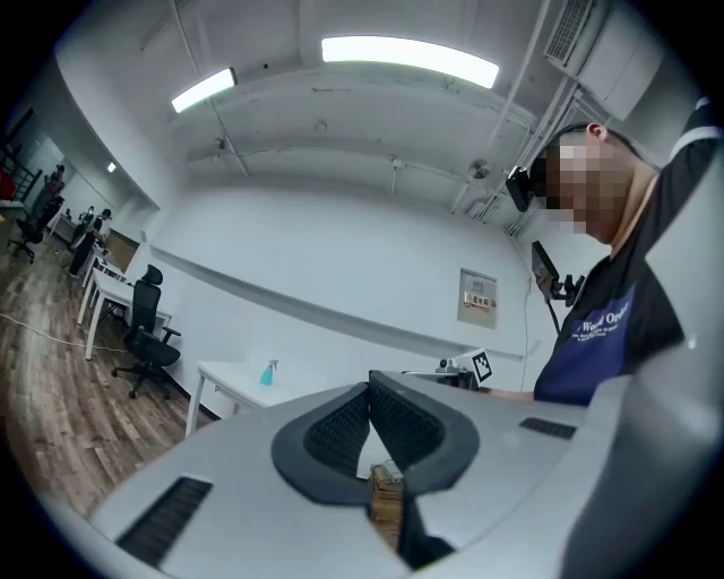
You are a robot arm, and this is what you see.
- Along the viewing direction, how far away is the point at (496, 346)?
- Looks like 134 centimeters.
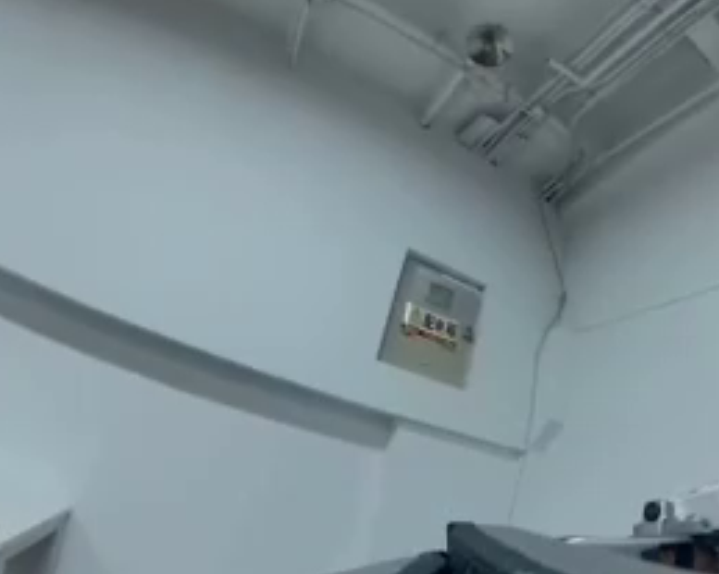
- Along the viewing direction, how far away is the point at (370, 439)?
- Looks like 181 centimeters.
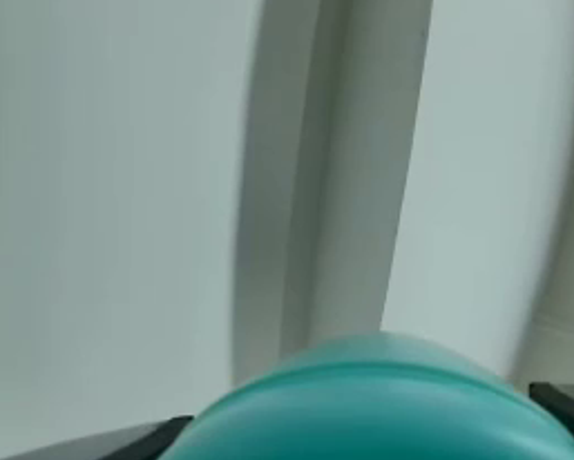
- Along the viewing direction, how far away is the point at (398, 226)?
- Looks like 44 centimeters.
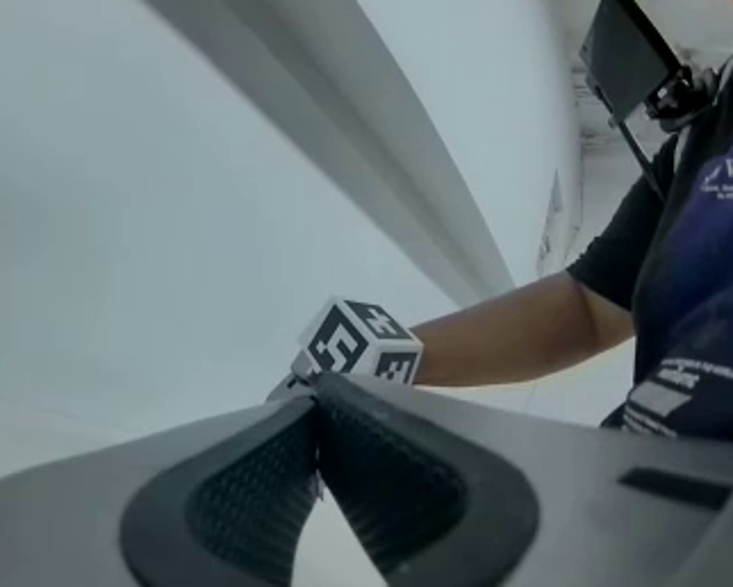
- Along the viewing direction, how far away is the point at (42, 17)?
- Looks like 21 centimeters.
